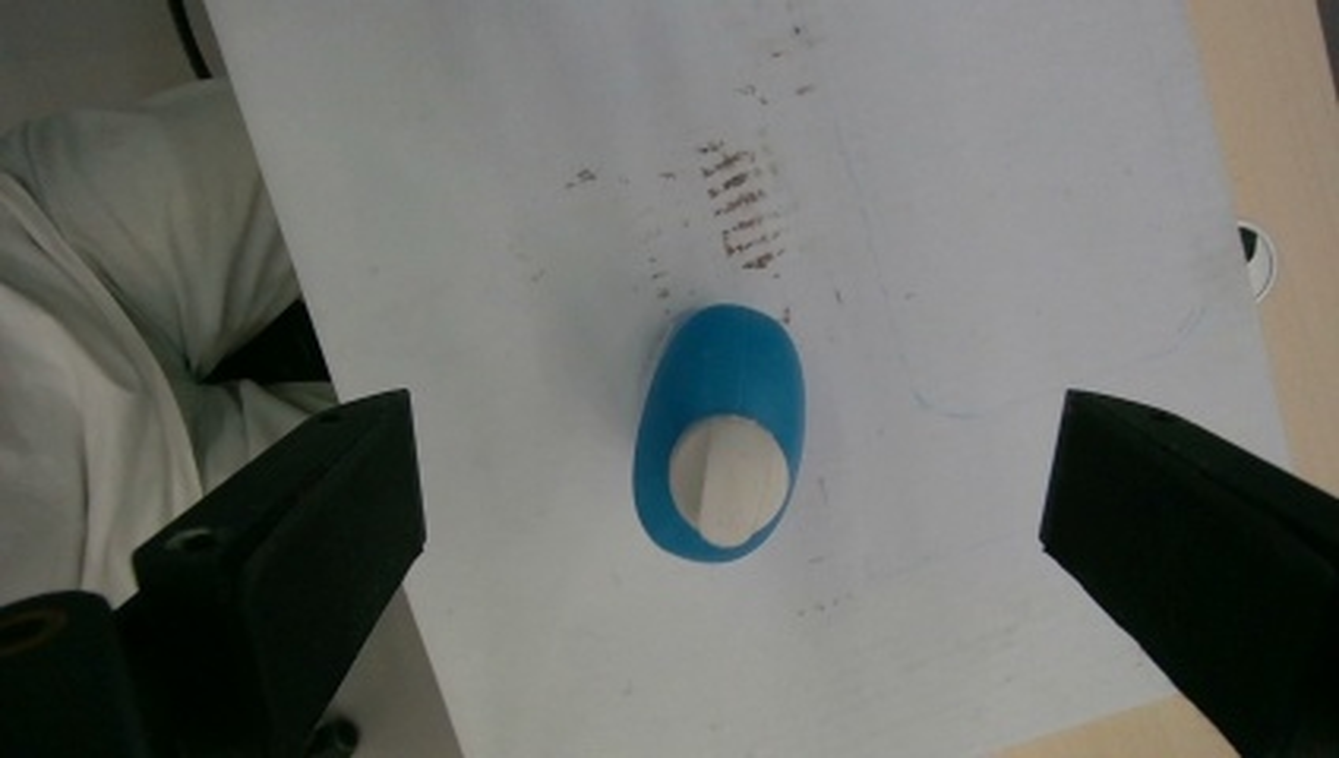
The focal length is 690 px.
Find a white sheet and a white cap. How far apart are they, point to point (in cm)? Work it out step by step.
White sheet: pixel (522, 222), depth ~ 36.6 cm
White cap: pixel (727, 481), depth ~ 18.3 cm
Gap across the image ~ 14.5 cm
Depth gap = 36.6 - 18.3 = 18.3 cm
Distance = sqrt(gap across the image**2 + depth gap**2) = sqrt(14.5**2 + 18.3**2) = 23.3 cm
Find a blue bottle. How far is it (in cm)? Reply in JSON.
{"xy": [718, 415], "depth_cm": 19.2}
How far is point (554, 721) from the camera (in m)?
0.388
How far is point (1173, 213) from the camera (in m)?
0.378
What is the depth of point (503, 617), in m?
0.383
